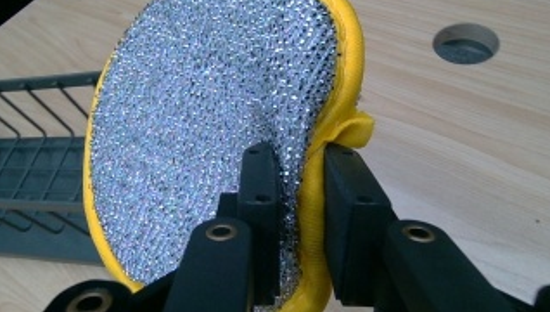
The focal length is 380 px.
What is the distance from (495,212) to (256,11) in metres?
0.205

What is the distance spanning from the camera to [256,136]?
0.099 metres

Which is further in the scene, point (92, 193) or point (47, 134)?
point (47, 134)

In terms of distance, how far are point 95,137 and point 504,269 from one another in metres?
0.225

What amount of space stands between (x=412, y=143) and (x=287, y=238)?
0.680ft

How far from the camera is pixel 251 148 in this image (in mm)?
96

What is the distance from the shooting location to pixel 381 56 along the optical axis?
1.068 ft

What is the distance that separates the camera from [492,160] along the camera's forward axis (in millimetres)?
253

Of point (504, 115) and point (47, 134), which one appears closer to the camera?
point (504, 115)

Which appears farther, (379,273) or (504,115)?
(504,115)

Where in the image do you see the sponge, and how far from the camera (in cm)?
[204, 125], 11.1 cm

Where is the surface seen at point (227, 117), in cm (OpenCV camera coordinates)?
(-1.3, -1.1, 10.6)

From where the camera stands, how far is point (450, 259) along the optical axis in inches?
2.47

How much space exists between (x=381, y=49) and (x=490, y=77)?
0.089 meters

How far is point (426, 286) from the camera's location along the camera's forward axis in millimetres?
56

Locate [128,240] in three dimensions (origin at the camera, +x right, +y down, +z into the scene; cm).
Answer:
(-4.8, 2.8, 12.2)

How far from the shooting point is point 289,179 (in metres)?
0.092

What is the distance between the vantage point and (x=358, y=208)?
0.072m
